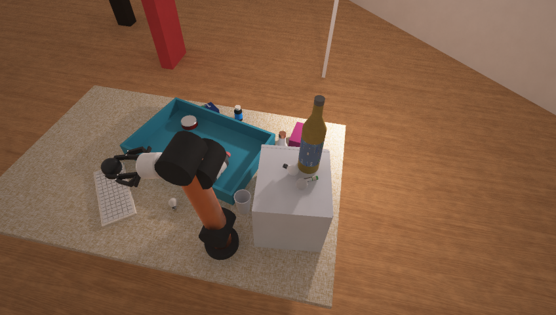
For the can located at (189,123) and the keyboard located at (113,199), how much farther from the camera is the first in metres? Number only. 0.3
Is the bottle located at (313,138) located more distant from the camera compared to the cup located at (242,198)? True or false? false
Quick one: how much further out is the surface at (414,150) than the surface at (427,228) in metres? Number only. 0.4
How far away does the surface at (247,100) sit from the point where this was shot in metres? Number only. 2.7
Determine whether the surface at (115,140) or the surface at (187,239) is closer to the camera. surface at (187,239)
